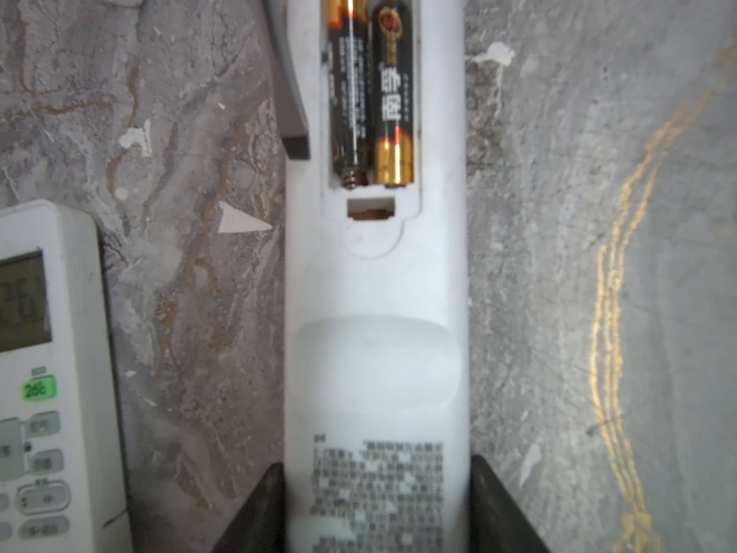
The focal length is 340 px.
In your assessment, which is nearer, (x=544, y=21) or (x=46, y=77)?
(x=544, y=21)

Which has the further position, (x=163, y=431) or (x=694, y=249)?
(x=163, y=431)

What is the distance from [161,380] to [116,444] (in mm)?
22

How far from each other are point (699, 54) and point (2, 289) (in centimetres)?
21.5

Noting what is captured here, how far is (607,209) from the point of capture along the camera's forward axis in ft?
0.308

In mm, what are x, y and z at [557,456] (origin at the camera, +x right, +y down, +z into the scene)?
(53, 47, 91)

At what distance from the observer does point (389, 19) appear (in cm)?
8.6

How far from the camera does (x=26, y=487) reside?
0.332 feet

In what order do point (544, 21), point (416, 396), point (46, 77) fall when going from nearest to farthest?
1. point (416, 396)
2. point (544, 21)
3. point (46, 77)

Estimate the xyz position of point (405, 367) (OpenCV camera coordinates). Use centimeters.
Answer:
(0.9, 2.1, 8.1)

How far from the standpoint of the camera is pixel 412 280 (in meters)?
0.082

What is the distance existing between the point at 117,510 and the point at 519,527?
0.383 feet

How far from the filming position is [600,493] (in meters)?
0.089

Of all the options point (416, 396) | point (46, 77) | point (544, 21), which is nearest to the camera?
point (416, 396)

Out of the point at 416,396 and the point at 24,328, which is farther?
the point at 24,328

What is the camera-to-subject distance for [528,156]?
99 millimetres

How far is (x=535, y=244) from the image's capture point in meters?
0.096

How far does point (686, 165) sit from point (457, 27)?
0.233ft

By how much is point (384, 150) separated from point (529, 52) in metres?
0.057

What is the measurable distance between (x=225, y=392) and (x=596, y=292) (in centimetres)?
11.5

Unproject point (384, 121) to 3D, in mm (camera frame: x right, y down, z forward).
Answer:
(4, -35, 84)

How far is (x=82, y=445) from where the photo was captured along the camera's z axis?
99mm

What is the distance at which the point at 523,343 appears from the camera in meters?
0.095
